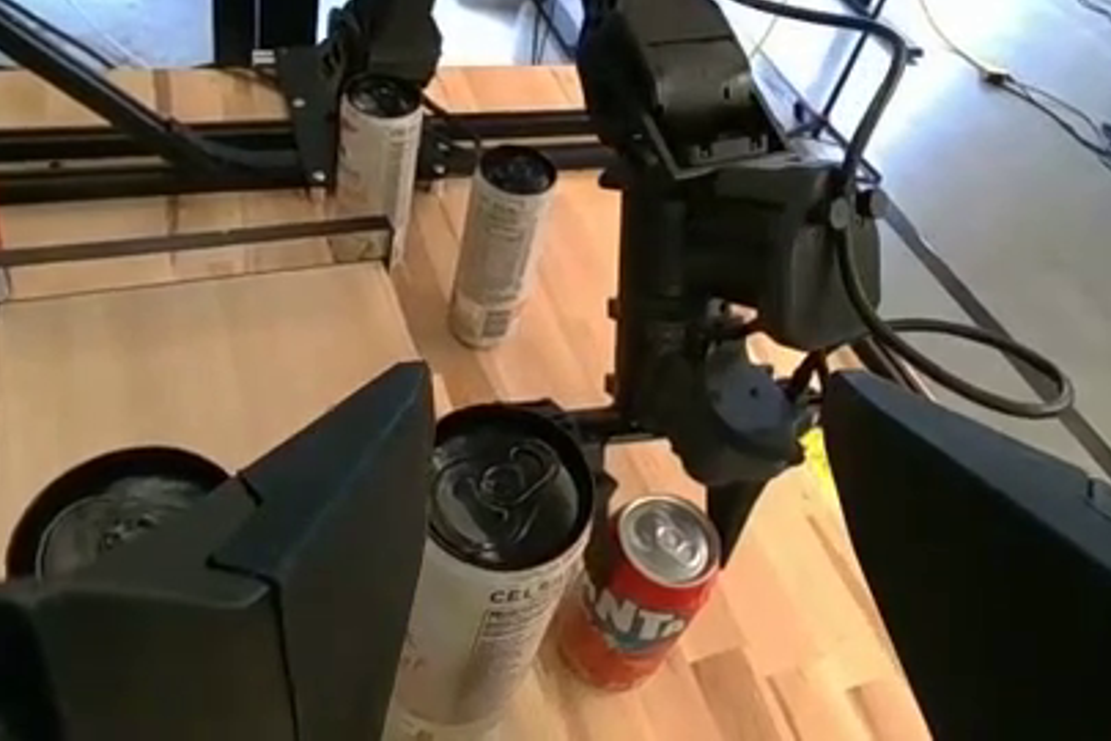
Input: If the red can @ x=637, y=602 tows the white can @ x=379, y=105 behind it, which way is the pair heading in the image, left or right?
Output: right
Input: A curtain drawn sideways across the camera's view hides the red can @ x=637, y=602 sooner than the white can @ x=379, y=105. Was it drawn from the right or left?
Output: right
